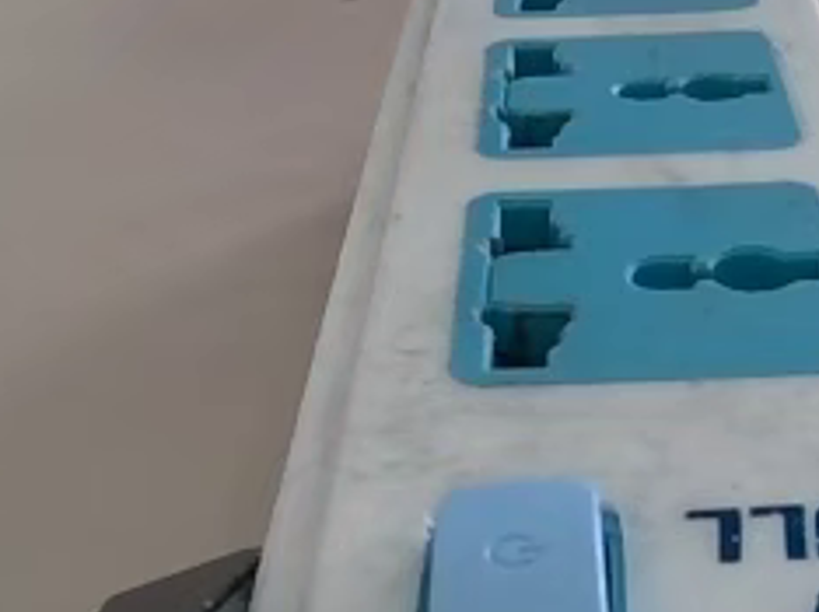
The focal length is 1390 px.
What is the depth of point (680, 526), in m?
0.091
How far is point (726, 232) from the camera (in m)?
0.124
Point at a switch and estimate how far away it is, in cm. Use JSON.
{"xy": [523, 603], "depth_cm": 8.1}
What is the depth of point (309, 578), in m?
0.090
